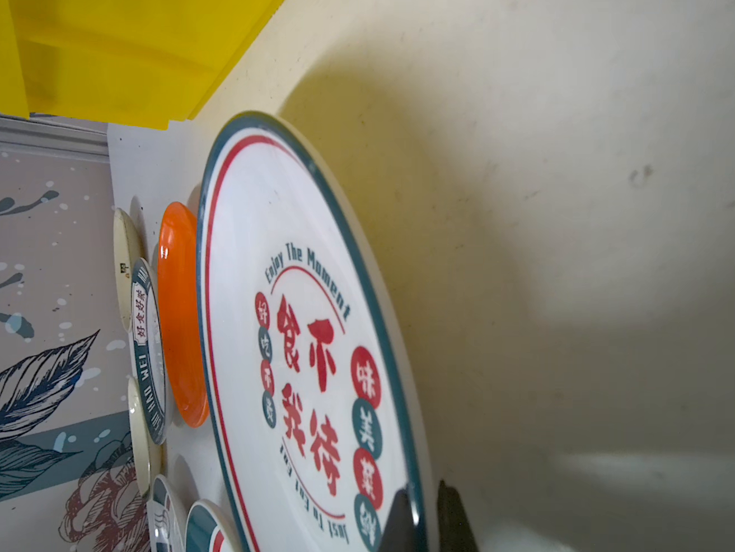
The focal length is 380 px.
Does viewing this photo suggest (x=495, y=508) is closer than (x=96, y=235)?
Yes

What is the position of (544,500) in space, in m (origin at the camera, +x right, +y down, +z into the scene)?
(0.044, 0.051, 0.084)

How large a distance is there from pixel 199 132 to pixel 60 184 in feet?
2.073

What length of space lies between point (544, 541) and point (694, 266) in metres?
0.069

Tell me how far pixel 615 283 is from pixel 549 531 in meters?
0.059

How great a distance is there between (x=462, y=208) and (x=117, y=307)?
839mm

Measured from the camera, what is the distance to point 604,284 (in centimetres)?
7.0

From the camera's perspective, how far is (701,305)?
57mm

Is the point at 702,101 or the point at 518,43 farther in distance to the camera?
the point at 518,43

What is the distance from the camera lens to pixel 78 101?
26.7 cm

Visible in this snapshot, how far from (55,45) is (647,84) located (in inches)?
9.61

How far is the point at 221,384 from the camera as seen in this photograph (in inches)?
9.15

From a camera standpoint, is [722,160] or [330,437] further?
[330,437]

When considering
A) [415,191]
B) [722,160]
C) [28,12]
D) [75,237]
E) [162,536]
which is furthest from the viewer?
[75,237]

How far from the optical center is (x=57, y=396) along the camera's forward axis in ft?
2.349

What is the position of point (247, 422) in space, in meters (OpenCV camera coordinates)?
(-0.064, 0.076, 0.219)

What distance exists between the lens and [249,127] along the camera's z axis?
5.64 inches

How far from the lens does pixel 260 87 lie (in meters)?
0.209

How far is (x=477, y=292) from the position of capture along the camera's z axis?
9.6 cm

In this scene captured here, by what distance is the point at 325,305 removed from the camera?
0.143 m

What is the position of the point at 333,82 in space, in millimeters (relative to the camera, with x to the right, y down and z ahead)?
(-11, -68, 149)

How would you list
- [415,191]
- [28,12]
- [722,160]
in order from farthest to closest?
[28,12], [415,191], [722,160]

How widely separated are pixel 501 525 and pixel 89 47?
25.8cm
